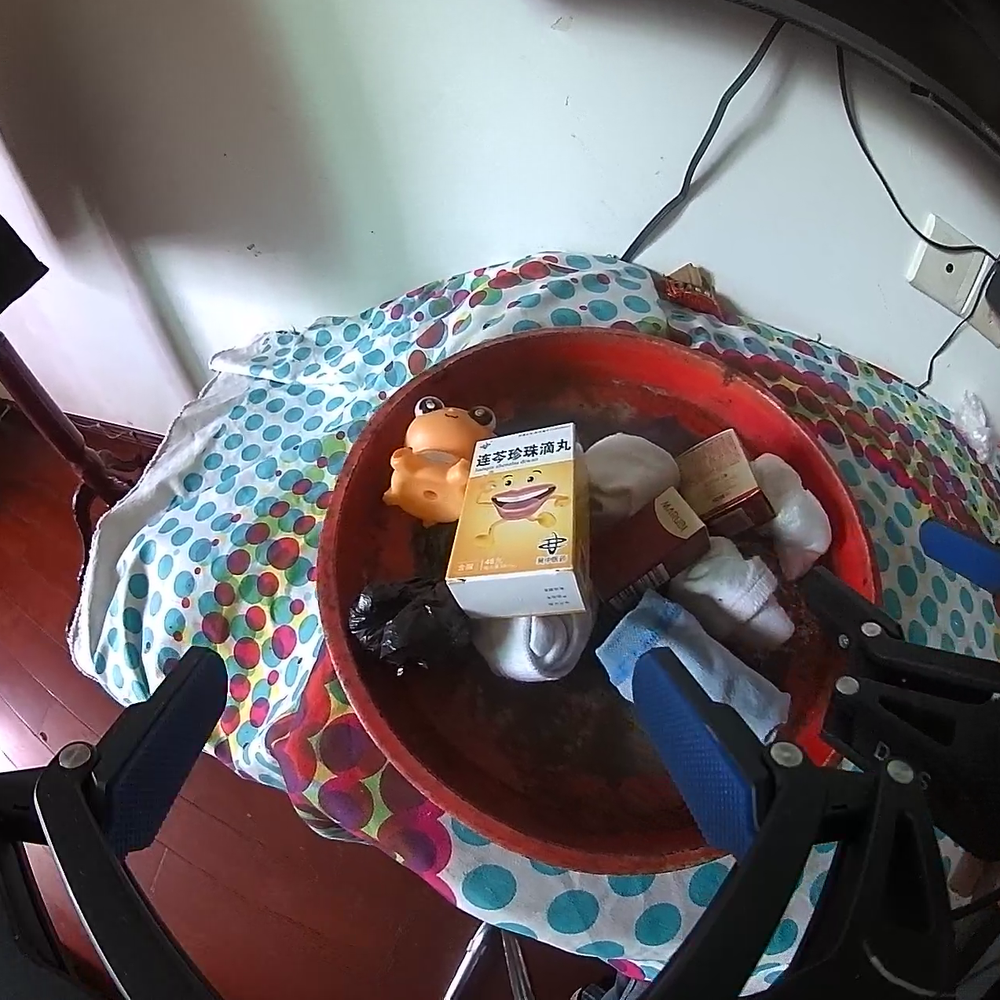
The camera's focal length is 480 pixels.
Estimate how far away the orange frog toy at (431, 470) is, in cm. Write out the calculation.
Physical size ≈ 6.2 cm
Opposite edges: (414, 515), (456, 408)
Size in pixels = √((456 − 414)² + (515 − 408)²) = 115 px
Depth = focal length × physical size ÷ size in pixels = 480 × 6.2 ÷ 115 = 25.9 cm
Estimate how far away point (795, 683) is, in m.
0.202
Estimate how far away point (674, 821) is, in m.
0.175
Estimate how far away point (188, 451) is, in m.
0.522
